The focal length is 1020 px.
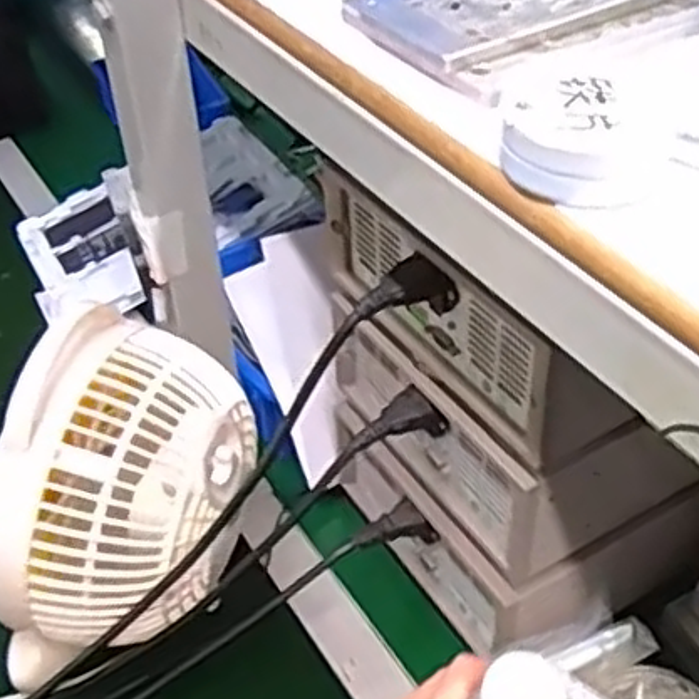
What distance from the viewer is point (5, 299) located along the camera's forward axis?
41.71 inches

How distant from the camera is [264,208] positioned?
3.424 feet

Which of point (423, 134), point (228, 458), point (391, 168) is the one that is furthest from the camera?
point (228, 458)

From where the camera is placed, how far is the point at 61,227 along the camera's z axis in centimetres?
112.2

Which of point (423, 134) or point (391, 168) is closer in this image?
point (423, 134)

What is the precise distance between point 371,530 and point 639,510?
0.180m

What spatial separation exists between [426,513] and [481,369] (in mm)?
174

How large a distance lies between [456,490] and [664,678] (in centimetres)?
18.0

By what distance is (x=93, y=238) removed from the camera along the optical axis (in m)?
1.081

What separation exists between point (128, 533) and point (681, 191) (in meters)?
0.390

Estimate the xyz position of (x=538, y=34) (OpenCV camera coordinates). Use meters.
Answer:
(0.085, -0.141, 0.449)

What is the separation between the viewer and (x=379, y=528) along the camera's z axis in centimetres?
70.5

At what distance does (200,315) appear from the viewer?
29.22 inches

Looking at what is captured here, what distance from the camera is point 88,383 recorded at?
24.56 inches

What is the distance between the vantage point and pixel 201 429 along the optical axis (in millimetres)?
645

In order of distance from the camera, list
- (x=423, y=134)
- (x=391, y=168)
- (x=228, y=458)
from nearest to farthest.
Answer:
(x=423, y=134) → (x=391, y=168) → (x=228, y=458)

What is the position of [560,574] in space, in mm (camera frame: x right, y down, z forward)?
(134, 142, 648)

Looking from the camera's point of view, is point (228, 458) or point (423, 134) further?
point (228, 458)

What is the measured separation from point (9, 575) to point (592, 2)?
0.465 m

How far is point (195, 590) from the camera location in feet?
2.164

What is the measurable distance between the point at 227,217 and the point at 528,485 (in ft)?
1.858

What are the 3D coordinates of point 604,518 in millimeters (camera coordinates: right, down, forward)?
(162, 107, 647)
